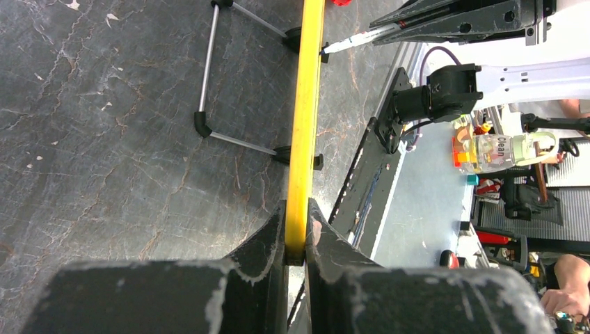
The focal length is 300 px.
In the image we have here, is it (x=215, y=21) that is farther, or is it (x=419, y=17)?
(x=215, y=21)

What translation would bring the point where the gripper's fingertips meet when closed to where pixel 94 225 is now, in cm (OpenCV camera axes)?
(-15.0, 2.4, 7.3)

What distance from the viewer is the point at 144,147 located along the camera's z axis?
0.827 feet

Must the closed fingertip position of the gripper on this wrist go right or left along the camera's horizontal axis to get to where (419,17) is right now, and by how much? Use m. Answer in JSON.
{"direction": "right", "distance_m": 0.108}

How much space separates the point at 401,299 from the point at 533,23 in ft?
0.90

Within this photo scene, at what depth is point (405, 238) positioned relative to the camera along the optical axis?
595mm

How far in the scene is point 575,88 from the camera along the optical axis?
1.449 ft

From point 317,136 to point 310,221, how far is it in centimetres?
31.9

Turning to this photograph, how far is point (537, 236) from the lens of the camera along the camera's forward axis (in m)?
3.74

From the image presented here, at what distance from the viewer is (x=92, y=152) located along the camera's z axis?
0.23 m

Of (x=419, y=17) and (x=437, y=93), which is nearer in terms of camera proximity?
(x=419, y=17)

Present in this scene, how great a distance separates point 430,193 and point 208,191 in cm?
58.0

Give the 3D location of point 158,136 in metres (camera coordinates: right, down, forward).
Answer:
(-0.123, -0.028, 0.262)

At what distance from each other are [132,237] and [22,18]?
170 mm

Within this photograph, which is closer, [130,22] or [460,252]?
[130,22]

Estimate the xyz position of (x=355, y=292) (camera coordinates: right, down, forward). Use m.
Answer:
(0.006, 0.013, 0.032)

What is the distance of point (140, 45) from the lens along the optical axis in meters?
0.26

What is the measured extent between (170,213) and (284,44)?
25.4cm

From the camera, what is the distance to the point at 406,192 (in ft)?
2.02

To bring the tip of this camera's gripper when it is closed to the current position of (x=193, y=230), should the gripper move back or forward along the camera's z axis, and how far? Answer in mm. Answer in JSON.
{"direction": "forward", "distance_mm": 129}

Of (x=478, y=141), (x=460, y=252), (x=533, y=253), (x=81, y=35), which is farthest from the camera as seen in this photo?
(x=533, y=253)

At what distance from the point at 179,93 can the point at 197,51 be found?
5.0 cm

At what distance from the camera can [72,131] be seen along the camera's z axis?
8.52 inches

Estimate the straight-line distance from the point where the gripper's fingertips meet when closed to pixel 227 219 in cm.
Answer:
17.5

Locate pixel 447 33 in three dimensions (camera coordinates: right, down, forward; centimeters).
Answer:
(12.6, -11.5, 25.5)

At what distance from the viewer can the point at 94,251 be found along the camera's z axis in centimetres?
22.0

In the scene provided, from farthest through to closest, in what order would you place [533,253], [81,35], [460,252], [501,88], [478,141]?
[533,253] > [478,141] > [460,252] > [501,88] > [81,35]
